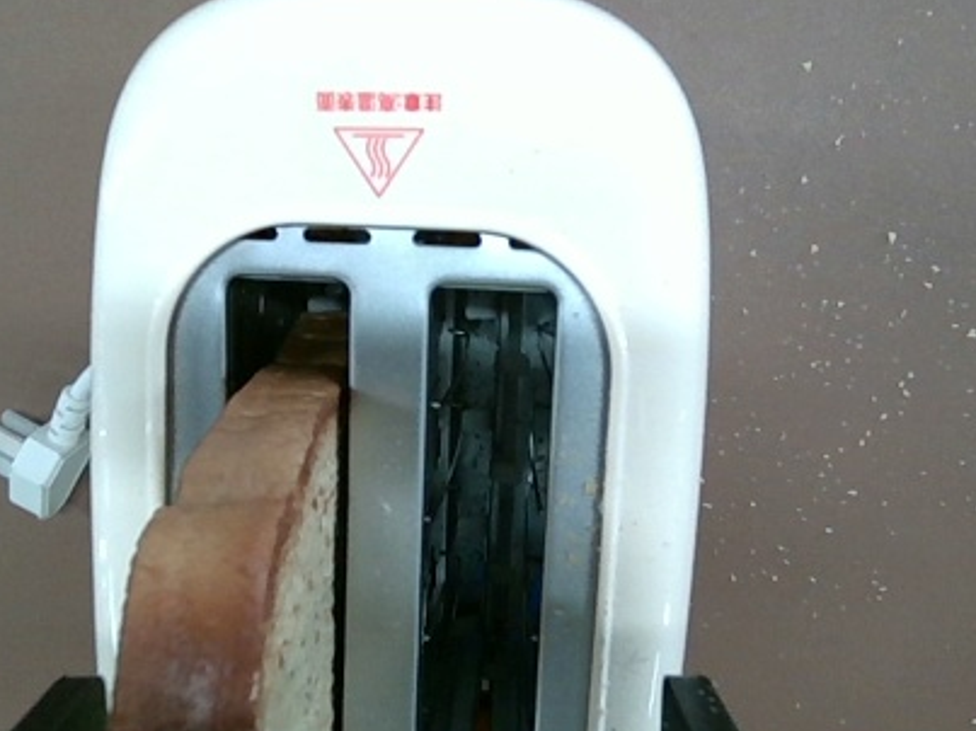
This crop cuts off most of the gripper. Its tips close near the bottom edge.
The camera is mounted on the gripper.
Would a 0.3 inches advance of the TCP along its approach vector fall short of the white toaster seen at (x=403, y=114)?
Yes
